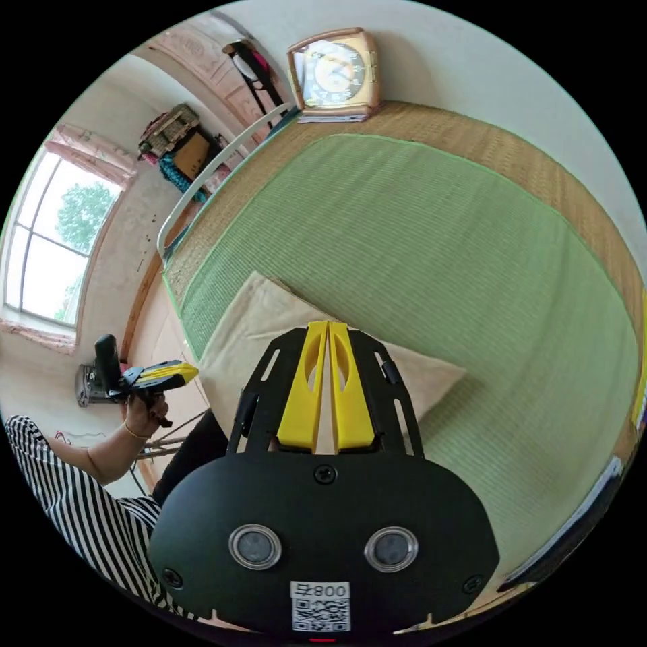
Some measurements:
Depth reading at the surface at (363, 414)? In mm, please.
68mm

Camera distance of the surface at (216, 421)? In mm, please.
359mm

Could you estimate how far the surface at (269, 160) is from the camera? In mm, please.
505mm

How much is the distance from the surface at (468, 439) to the surface at (216, 421)? In mm, please.
482mm

